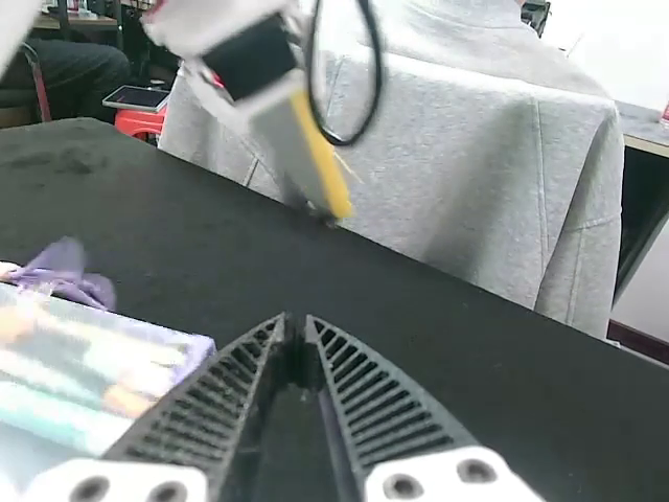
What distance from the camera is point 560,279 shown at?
1.766 ft

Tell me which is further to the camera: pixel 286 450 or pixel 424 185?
pixel 424 185

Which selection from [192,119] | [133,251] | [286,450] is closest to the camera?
[286,450]

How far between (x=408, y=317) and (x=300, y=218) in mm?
189

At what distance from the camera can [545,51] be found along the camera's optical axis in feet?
1.66

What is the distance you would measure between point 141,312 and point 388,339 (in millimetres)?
205

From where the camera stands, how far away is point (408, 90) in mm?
541

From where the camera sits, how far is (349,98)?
572mm

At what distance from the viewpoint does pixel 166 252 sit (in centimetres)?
45.4

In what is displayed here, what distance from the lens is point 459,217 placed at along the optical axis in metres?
0.56

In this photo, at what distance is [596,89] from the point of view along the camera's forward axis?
504mm

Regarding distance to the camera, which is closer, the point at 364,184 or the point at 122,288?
the point at 122,288

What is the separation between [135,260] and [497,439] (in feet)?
1.12

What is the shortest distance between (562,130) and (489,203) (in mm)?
107

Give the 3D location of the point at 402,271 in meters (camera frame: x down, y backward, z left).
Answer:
(0.021, -0.491, -0.063)

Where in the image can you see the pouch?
(116,346)

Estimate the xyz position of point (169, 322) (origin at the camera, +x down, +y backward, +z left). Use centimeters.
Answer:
(5.7, -38.0, 13.9)

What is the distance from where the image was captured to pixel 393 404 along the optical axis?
97 mm
